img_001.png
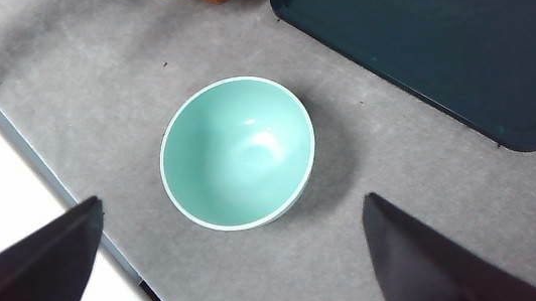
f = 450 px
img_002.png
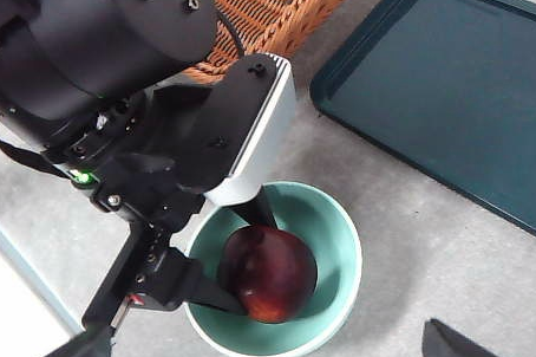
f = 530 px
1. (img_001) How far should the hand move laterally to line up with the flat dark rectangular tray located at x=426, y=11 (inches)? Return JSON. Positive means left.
{"left_in": -6.6}
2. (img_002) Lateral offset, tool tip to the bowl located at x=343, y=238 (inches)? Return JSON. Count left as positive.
{"left_in": -2.0}
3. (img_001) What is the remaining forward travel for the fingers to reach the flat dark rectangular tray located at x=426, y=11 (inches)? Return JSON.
{"value_in": 11.5}
